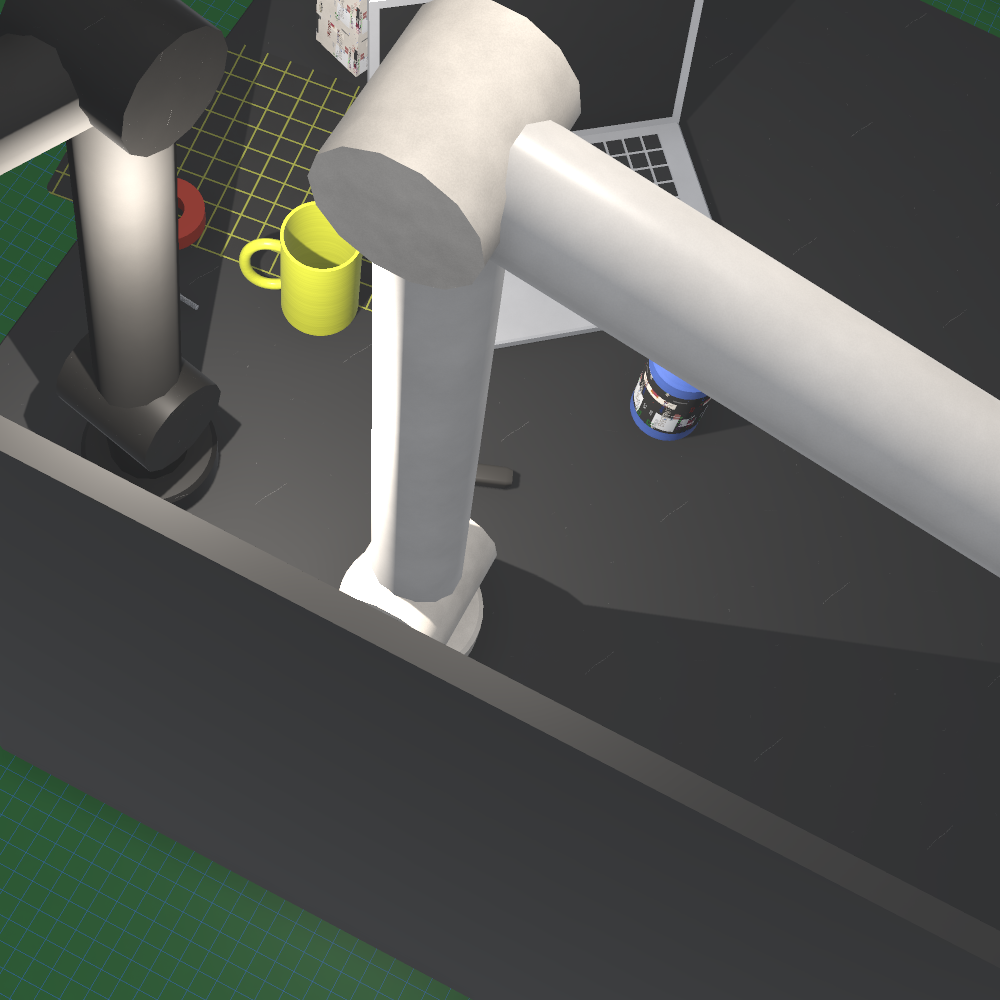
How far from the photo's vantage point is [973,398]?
75.1 centimetres

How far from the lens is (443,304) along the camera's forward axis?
0.83m

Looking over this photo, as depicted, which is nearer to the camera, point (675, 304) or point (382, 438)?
point (675, 304)

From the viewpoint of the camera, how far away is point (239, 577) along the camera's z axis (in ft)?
3.17

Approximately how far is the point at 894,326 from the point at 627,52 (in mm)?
368

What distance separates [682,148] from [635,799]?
0.82 metres

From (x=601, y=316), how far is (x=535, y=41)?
131 mm

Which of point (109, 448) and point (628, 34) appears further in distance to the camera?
point (628, 34)

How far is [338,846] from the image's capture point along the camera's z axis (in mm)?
1556

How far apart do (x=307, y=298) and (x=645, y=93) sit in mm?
406

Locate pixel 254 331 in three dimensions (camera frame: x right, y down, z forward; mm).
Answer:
(-225, -155, 1468)

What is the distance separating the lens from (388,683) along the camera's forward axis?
39.72 inches

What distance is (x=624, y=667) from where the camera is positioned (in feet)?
4.55

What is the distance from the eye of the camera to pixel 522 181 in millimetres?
733

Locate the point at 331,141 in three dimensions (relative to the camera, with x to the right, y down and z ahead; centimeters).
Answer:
(-7.7, -16.4, 73.0)

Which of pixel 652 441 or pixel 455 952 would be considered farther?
pixel 455 952

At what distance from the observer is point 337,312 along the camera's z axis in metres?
1.44

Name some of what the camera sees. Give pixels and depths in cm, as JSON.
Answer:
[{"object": "mug", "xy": [307, 287], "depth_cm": 139.7}]
